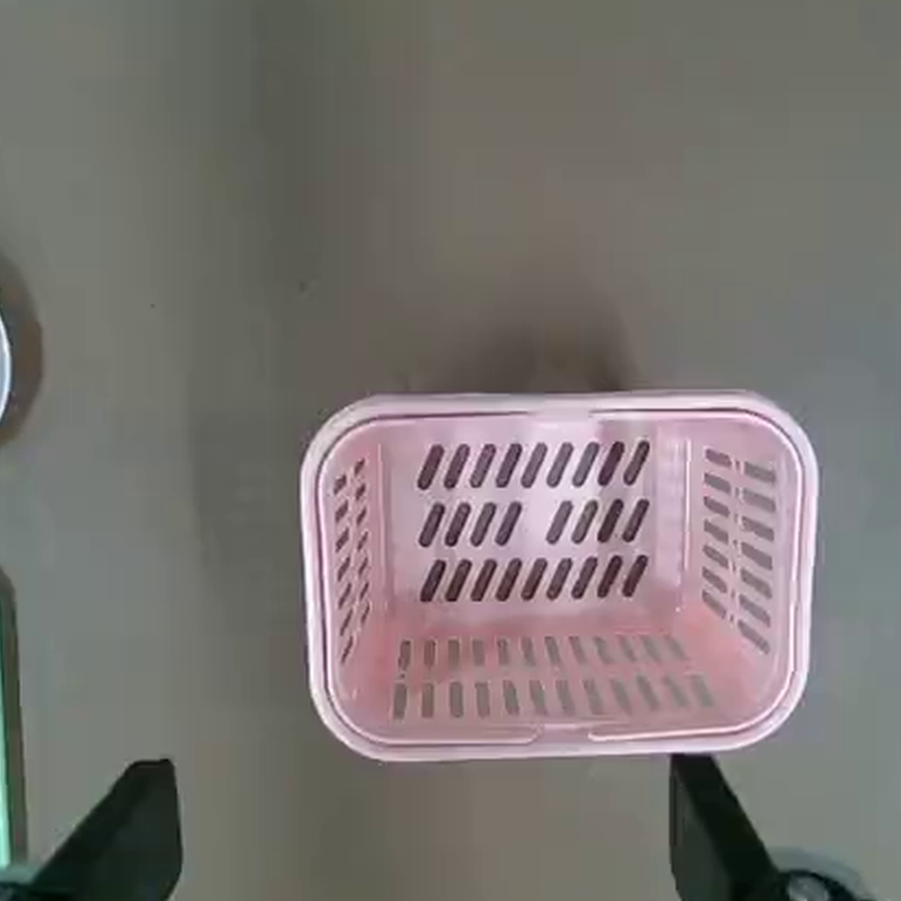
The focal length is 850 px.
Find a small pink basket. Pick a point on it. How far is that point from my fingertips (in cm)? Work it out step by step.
Where the fingertips would meet: pixel (430, 762), depth ~ 15.6 cm
Small pink basket: pixel (550, 576), depth ~ 61.0 cm
Forward = object depth - fingertip depth = 61.0 - 15.6 = 45.4 cm
Right of the fingertips ~ 6.1 cm
Down from the fingertips ~ 2.5 cm
Straight-line distance = sqrt(forward**2 + right**2 + down**2) = sqrt(45.4**2 + 6.1**2 + 2.5**2) = 45.9 cm
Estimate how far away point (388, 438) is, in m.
0.592
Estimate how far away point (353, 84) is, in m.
0.559
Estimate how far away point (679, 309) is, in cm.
58.6
